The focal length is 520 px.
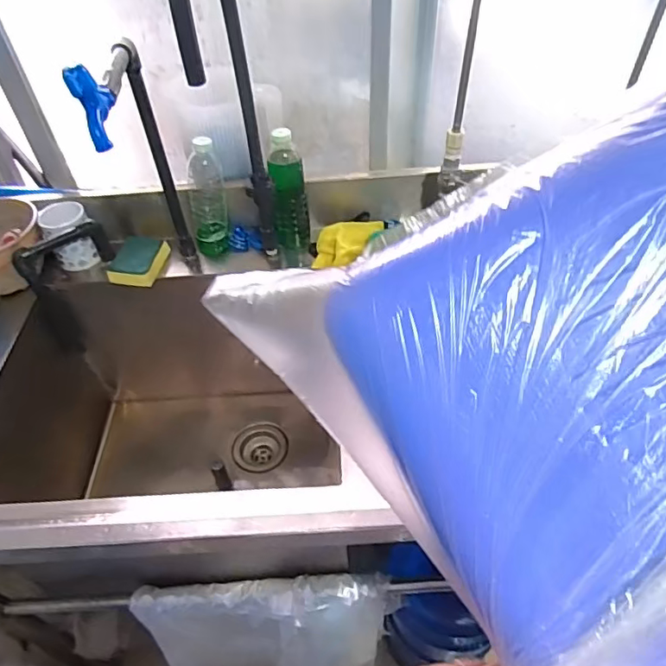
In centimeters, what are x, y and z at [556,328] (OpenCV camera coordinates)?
(10.7, -0.2, 25.2)

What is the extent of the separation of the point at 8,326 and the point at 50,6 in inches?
22.14

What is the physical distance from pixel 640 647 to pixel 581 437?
0.336 ft

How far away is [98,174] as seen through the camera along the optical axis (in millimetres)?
1069

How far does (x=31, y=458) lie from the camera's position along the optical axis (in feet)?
3.086

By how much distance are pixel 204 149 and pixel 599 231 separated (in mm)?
753

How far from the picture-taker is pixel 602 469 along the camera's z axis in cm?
25.2

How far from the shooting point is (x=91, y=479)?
106.0 cm

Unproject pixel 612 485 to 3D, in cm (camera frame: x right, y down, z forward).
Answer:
(13.4, 7.4, 25.0)

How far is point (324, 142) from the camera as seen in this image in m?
1.040

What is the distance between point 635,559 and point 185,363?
3.929 feet

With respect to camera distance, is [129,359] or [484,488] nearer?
[484,488]

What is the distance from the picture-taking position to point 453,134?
822 mm

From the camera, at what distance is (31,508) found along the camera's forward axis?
2.108ft

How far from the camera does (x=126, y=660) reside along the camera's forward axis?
127.0 centimetres

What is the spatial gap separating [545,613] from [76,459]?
1015 mm

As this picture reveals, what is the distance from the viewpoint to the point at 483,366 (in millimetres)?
260

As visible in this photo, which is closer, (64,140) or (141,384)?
(64,140)

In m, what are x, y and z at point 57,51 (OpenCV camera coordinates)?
(-0.502, -0.510, 0.969)

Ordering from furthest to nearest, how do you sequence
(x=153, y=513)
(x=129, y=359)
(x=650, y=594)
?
1. (x=129, y=359)
2. (x=153, y=513)
3. (x=650, y=594)

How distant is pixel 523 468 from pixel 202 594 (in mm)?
761

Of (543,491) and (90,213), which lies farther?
(90,213)

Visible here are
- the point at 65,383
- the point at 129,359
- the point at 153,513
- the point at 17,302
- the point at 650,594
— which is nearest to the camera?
the point at 650,594
